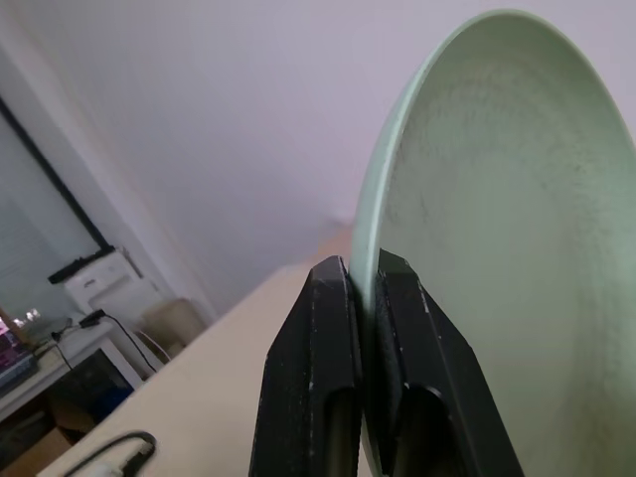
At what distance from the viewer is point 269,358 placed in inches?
2.56

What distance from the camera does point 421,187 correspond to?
121 mm

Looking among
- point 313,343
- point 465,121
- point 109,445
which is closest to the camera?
point 313,343

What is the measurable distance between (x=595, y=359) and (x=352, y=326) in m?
0.16

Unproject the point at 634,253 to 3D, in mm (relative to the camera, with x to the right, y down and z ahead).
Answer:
(147, 7, 177)

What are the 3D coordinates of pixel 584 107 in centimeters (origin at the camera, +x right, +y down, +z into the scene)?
(11.7, -5.6, 16.7)

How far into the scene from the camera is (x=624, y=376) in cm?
16.4

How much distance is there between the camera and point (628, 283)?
0.18 m

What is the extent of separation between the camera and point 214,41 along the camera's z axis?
85.6 centimetres

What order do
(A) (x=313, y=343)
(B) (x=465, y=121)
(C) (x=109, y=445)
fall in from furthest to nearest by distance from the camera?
(C) (x=109, y=445), (B) (x=465, y=121), (A) (x=313, y=343)

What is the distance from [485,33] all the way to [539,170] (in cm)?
7.1

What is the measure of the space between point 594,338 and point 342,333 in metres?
0.17

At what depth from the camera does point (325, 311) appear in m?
0.07

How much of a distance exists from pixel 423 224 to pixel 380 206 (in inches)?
1.81

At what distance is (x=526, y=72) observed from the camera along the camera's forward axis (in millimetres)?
145

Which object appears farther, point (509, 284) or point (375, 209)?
point (509, 284)

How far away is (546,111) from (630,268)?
84 millimetres

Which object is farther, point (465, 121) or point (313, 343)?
point (465, 121)

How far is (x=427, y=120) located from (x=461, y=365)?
8.2cm

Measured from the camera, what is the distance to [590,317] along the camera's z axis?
177 millimetres

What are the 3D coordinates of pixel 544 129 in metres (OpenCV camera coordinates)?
(0.097, -0.045, 0.162)

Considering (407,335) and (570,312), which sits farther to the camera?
(570,312)

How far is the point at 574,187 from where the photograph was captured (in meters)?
0.18
